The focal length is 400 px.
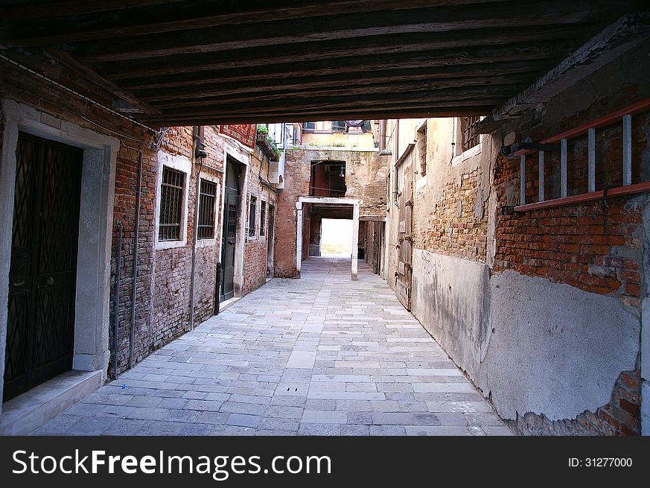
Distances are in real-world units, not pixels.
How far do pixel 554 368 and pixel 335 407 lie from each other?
2.04m

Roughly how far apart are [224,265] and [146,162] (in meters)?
4.41

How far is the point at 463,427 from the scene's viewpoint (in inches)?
143

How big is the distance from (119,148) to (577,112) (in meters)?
4.38

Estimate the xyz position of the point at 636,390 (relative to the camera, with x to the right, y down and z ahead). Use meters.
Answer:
(1.64, 0.77, 2.12)

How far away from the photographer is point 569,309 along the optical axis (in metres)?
2.78

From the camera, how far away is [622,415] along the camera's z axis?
7.26ft

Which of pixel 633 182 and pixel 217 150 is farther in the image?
pixel 217 150

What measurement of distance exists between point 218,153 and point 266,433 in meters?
5.78

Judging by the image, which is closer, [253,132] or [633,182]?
[633,182]

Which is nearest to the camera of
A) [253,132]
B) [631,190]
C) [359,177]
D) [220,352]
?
[631,190]

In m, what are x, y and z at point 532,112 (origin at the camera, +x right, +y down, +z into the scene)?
(1.81, -1.15, 3.52)

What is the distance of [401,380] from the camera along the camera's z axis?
15.7 feet

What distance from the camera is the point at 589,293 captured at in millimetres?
2563

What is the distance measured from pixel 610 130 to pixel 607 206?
48 centimetres

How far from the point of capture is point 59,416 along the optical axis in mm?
3593

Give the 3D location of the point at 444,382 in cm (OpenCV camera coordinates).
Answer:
(142, 164, 477)

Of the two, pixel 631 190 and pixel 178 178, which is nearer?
pixel 631 190

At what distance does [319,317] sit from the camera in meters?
8.31

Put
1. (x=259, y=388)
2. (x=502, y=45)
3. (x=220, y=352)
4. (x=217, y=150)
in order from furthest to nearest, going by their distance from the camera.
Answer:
(x=217, y=150), (x=220, y=352), (x=259, y=388), (x=502, y=45)

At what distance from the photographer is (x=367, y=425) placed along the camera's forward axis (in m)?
3.62

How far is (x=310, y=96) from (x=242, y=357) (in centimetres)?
354

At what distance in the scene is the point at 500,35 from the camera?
8.73 feet
